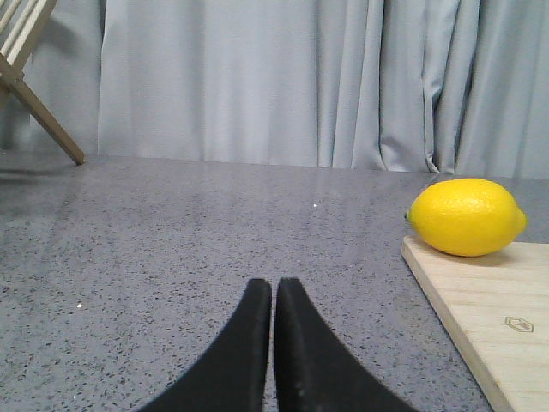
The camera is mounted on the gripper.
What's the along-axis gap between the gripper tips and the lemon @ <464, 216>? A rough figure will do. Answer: Looking down the gripper's axis, the fingertips are behind the lemon @ <464, 216> by 211 mm.
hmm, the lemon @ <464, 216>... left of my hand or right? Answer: To line up with the lemon @ <464, 216>, the gripper must shift right.
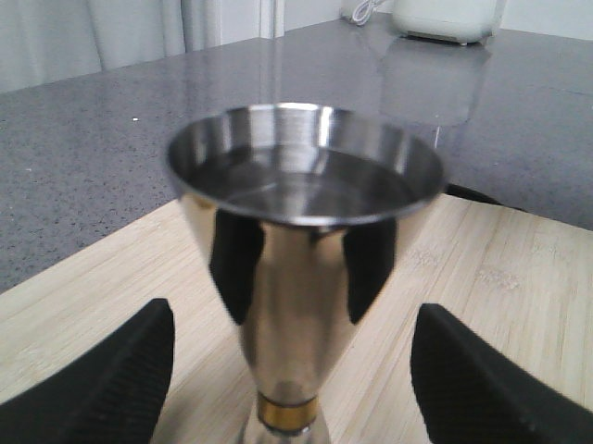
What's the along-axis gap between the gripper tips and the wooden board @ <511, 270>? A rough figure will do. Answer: Looking down the gripper's axis, the fingertips are behind the wooden board @ <511, 270> by 124 mm.
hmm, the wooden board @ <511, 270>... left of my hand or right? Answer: To line up with the wooden board @ <511, 270>, the gripper must shift right.
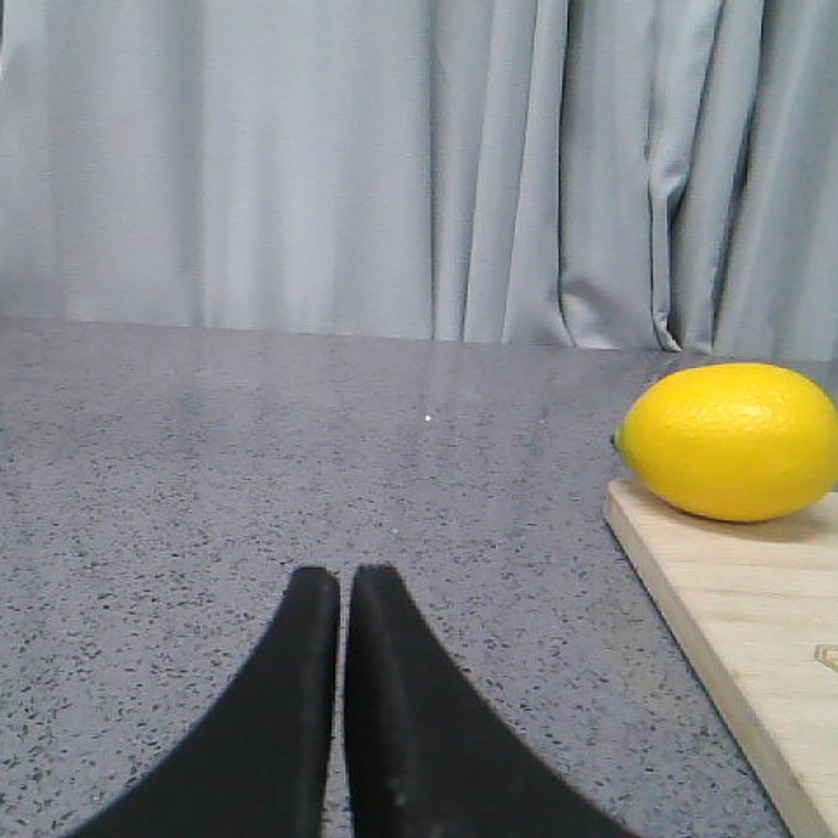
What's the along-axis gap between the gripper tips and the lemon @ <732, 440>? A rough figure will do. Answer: Looking down the gripper's axis, the fingertips are behind the lemon @ <732, 440> by 211 mm.
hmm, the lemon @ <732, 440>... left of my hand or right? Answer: To line up with the lemon @ <732, 440>, the gripper must shift right.
